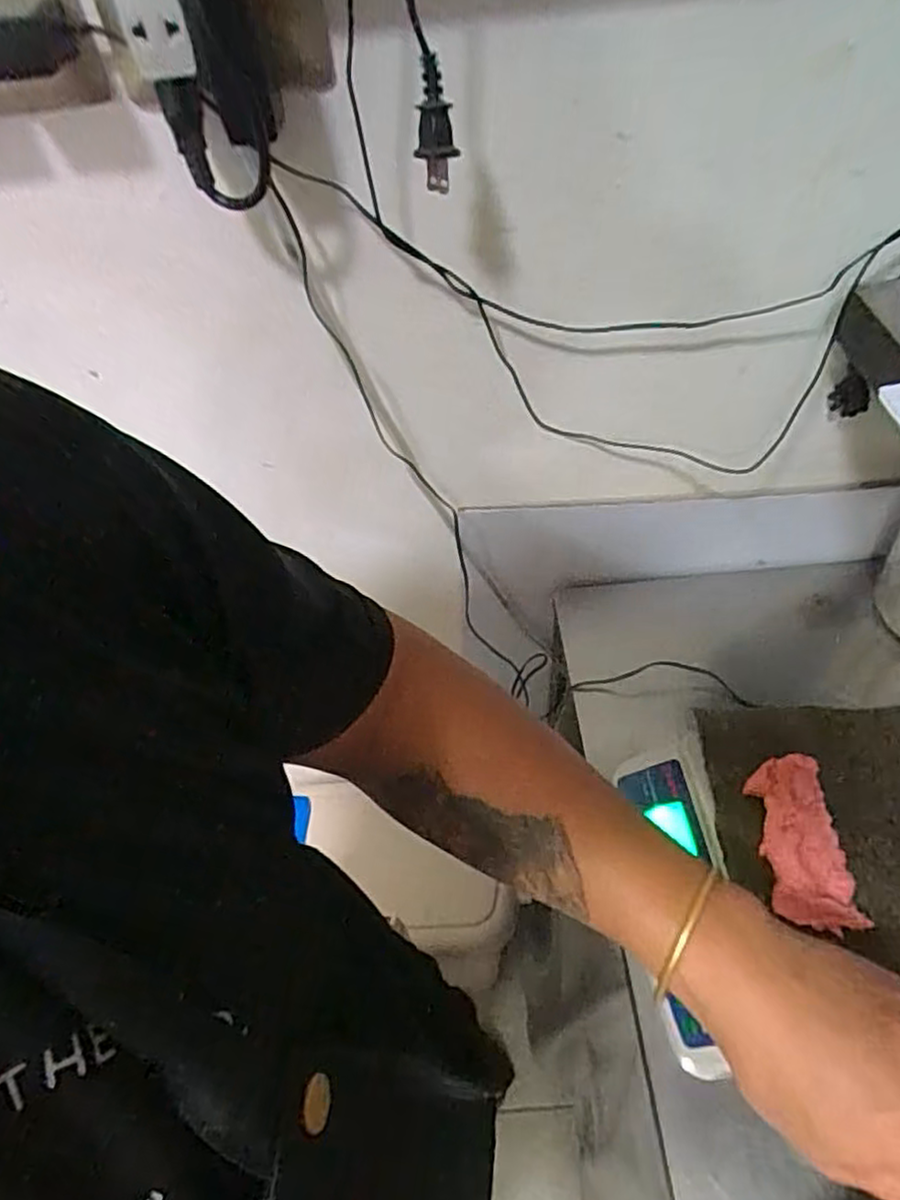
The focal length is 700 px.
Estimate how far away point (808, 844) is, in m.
0.451
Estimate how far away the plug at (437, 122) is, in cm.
37.7
